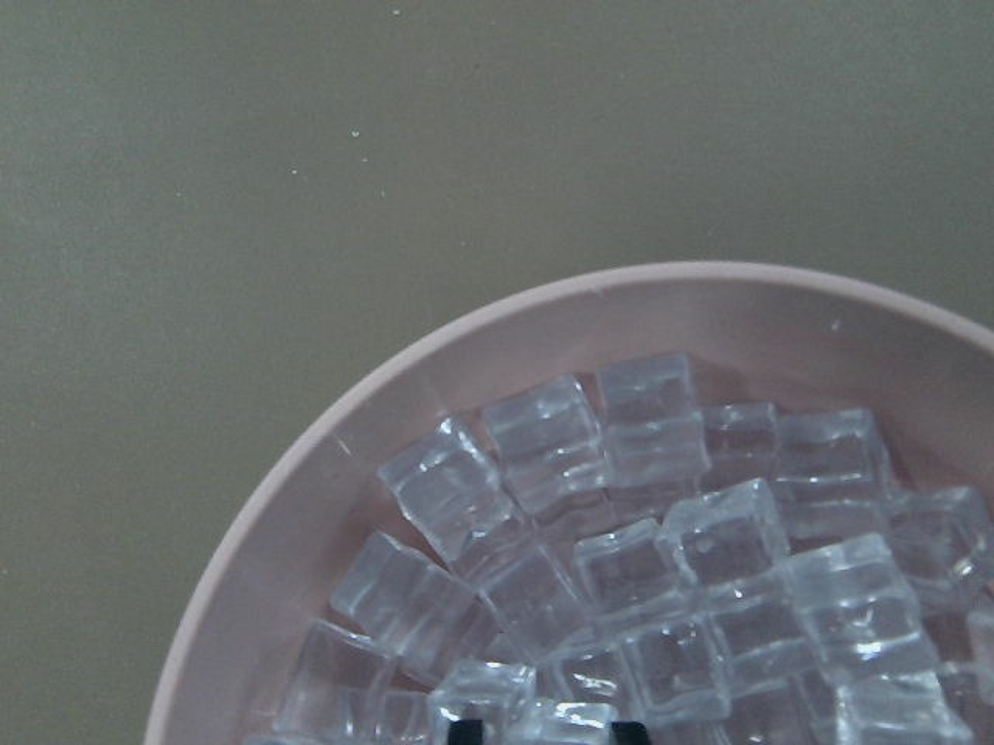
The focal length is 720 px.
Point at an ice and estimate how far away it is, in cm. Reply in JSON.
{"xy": [333, 699], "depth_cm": 16.0}
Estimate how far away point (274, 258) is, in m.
0.249
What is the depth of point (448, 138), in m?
0.250
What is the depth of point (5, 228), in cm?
26.1
